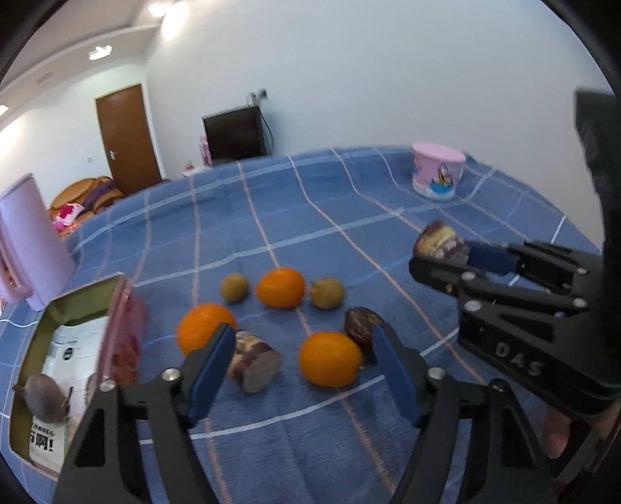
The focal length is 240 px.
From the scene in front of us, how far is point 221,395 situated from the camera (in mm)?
135

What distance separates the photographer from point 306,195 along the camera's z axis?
0.374m

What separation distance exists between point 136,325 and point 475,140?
3.907ft

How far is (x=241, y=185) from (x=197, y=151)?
256.6 cm

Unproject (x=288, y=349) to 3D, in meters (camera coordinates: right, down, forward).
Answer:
(-0.011, 0.061, 0.164)

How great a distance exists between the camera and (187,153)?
253.1 centimetres

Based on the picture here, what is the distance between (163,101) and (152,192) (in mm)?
3424

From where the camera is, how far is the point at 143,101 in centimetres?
259.9

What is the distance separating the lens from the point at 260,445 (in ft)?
0.353

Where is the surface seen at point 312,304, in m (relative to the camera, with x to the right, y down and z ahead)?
(0.007, 0.033, 0.198)

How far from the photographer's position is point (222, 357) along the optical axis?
0.300ft

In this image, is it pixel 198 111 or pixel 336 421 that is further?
pixel 198 111

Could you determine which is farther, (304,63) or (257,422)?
(304,63)

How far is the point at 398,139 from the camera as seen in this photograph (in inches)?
38.38

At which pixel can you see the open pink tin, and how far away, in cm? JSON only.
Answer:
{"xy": [120, 337], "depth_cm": 13.9}

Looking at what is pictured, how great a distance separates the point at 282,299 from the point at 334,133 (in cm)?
128.9

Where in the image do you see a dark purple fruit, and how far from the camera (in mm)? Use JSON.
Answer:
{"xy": [361, 326], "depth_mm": 146}

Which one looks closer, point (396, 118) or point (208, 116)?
point (396, 118)

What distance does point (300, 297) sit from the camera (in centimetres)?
18.9
